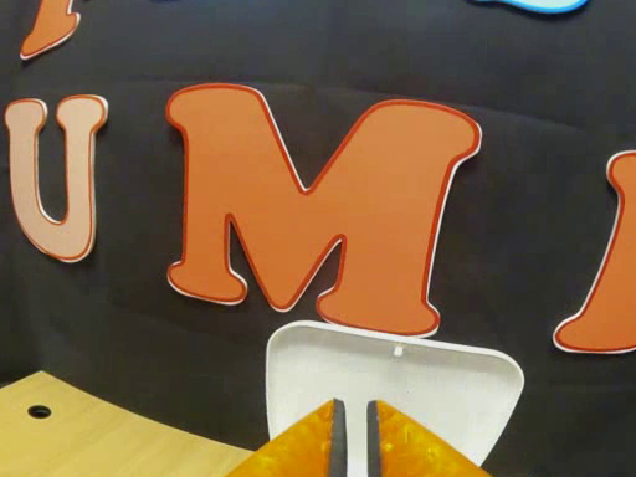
In the real scene, pixel (218, 67) and the lid seen at (399, 373) are separated by 0.387 m, point to point.
In the real scene, pixel (595, 104) and pixel (299, 234) are separated by 0.354 m, point to point.
In the real scene, pixel (476, 14) and pixel (375, 71) are separated by 0.130 m, point to point.
In the real scene, pixel (460, 72) and pixel (598, 226) are separated by 0.234 m, point to point.
